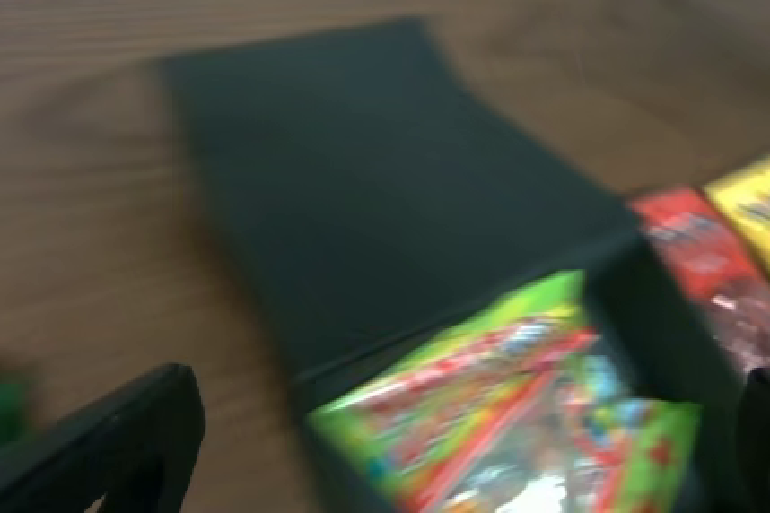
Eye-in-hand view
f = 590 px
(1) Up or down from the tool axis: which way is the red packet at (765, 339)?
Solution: Down.
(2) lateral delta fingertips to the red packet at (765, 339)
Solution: 7.5 in right.
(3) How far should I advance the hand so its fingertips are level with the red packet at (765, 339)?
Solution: 8.6 in.
